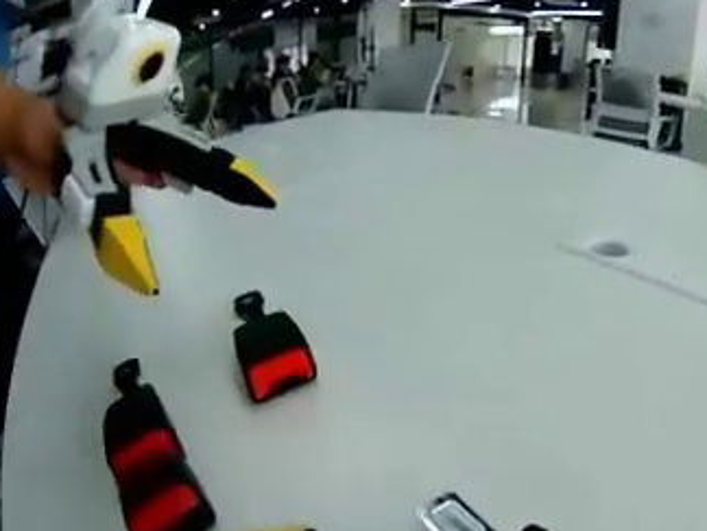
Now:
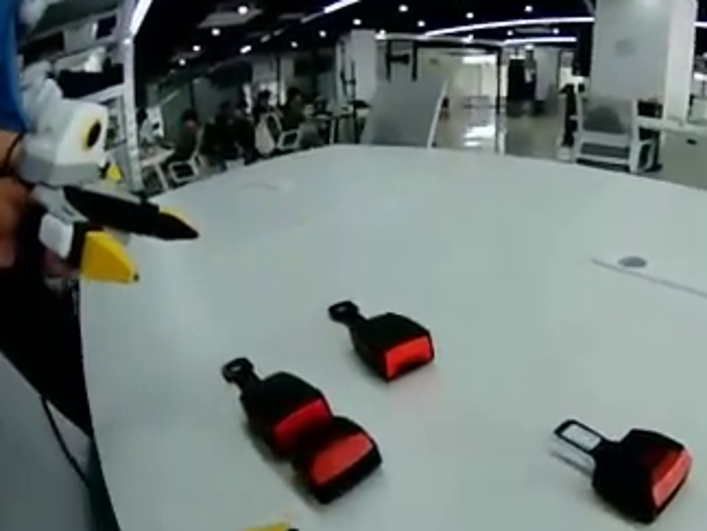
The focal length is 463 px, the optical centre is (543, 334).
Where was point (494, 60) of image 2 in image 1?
[521, 31]
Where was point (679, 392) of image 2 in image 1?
[636, 449]
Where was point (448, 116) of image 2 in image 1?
[472, 86]
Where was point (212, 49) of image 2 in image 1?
[232, 13]
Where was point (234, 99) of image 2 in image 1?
[254, 63]
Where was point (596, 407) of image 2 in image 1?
[508, 467]
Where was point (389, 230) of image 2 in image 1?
[343, 203]
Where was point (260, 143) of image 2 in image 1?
[276, 107]
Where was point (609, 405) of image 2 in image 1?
[528, 465]
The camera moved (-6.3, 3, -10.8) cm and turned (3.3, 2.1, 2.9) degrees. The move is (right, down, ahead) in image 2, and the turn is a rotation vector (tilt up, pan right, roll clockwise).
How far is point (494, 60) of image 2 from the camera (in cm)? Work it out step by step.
In image 1: (521, 31)
Lens distortion: too large to triangulate
Depth ≈ 565.5 cm
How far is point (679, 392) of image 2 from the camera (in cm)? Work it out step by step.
In image 1: (636, 449)
Lens distortion: small
Without the rotation = (636, 449) rotated by (-3.3, -2.1, -2.9) degrees = (626, 472)
Disparity in y = 472 − 392 = 80 px
Pixels from centre = 472 − 334 = 138 px
Depth = (focal length × move down − pixels from centre × move ahead) ÷ disparity = (463 × 3 − 138 × (-10.8)) ÷ 80 = (1389 − (-1490.4)) ÷ 80 = 2879.4 ÷ 80 = 36.0 cm
